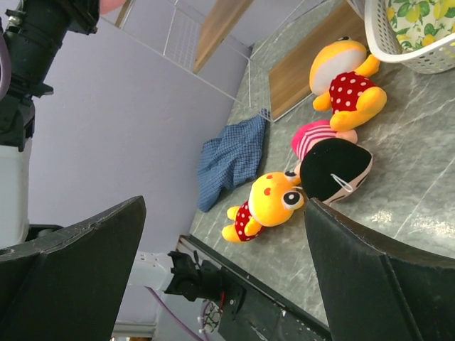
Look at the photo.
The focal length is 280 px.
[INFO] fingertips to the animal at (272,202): 0.38 meters
